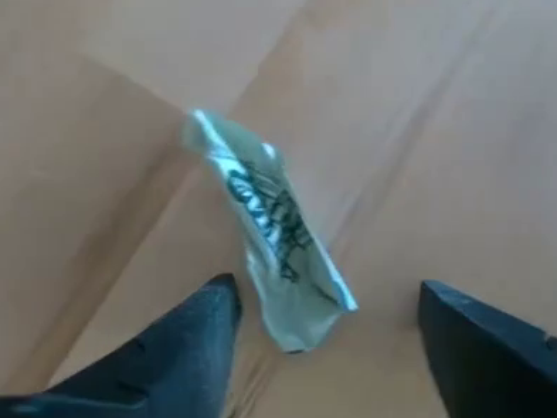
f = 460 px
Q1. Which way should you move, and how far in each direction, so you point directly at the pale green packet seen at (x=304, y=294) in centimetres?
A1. 0.7 centimetres to the left / 0.9 centimetres up

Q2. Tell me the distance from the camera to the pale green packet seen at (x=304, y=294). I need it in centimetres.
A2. Approx. 9.3 centimetres

